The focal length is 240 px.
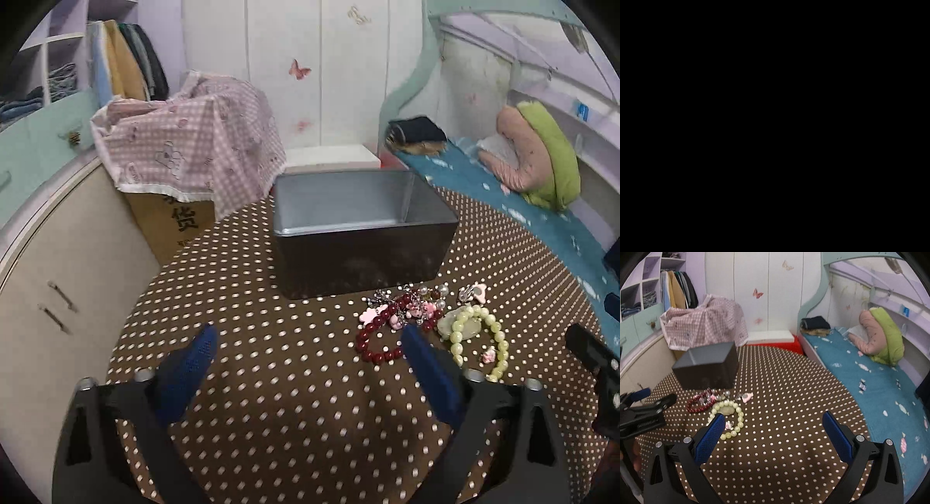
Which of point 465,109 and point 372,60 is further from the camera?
point 465,109

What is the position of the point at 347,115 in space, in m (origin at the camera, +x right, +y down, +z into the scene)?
(0.224, -0.892, 1.264)

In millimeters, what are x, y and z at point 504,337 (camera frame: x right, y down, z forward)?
(161, 66, 146)

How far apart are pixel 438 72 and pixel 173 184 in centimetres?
164.9

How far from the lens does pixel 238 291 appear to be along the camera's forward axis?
0.682 feet

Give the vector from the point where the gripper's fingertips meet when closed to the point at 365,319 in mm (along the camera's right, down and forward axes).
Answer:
(42, 11, 48)

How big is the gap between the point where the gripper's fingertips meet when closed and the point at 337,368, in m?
0.05

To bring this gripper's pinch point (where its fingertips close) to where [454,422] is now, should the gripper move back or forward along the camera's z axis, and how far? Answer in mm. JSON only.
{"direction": "back", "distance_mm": 76}

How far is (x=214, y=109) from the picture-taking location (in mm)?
531

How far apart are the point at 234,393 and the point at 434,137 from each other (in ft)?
4.83

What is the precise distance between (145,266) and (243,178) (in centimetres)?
56.8

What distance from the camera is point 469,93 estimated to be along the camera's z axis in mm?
1114

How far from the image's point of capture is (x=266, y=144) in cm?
107.3

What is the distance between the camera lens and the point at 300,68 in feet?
3.36

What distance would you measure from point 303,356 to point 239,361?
1.84 inches

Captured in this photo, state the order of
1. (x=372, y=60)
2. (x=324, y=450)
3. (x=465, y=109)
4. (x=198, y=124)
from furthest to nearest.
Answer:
1. (x=465, y=109)
2. (x=372, y=60)
3. (x=198, y=124)
4. (x=324, y=450)

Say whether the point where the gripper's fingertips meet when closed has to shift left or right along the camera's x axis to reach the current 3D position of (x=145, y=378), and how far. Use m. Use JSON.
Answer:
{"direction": "left", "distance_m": 0.058}

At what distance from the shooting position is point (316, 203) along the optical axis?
24.2 centimetres

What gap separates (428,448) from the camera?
0.11 metres

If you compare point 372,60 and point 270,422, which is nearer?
point 270,422

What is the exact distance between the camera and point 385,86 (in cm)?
113.7

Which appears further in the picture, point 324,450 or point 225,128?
point 225,128

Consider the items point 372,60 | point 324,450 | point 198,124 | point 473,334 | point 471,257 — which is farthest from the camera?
point 372,60

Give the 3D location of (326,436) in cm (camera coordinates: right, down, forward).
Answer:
(0.9, 11.1, 12.1)

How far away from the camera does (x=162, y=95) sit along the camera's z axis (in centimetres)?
82.4

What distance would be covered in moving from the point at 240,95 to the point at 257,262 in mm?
898

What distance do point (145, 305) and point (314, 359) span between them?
6.77 inches
